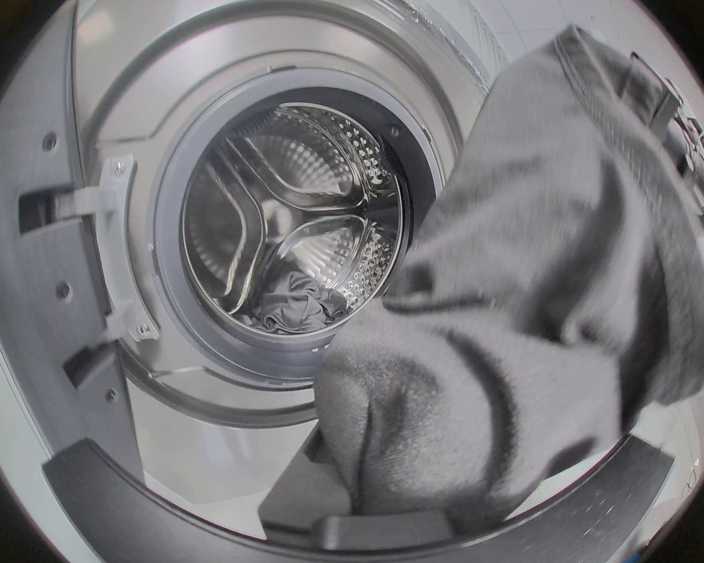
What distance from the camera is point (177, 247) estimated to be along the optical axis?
107 millimetres

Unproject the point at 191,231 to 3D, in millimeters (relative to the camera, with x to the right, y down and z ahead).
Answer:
(-323, -100, 326)

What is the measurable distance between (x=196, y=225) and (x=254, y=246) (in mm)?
129

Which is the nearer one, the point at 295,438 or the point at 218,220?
the point at 295,438

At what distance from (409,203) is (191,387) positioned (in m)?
0.36

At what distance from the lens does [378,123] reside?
18.5 centimetres

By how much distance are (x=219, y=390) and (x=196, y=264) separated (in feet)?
1.02

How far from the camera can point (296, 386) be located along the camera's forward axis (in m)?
0.21

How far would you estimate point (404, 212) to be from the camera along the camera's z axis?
31.1cm

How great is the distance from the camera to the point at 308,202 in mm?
430

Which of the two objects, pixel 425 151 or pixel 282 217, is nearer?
pixel 425 151

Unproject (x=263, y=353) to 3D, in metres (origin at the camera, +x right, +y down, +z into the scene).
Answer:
(-0.103, 0.083, 0.211)

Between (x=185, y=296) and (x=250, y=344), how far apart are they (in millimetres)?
115

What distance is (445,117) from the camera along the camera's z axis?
0.20 meters

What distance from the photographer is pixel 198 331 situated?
132mm

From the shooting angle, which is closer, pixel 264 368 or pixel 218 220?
pixel 264 368

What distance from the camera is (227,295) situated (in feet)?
1.33

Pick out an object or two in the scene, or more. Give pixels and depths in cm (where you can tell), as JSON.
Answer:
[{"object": "drum", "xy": [294, 308], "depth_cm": 32.3}, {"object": "cloth", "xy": [523, 296]}]
